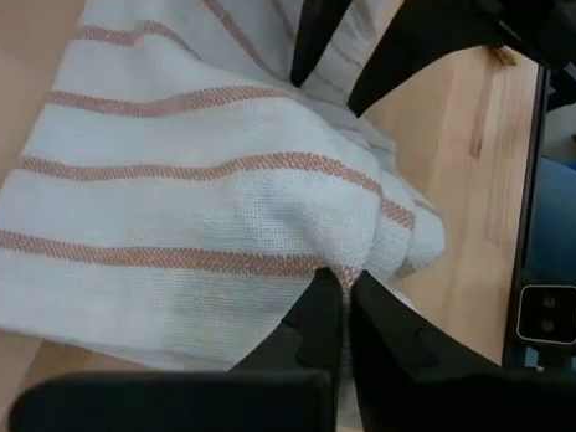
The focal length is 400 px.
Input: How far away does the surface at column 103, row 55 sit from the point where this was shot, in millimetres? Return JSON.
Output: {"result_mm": 180}
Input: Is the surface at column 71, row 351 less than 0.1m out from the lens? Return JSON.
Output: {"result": false}
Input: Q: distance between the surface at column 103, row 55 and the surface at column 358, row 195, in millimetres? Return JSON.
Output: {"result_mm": 136}
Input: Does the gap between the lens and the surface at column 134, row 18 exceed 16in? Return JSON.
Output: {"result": false}
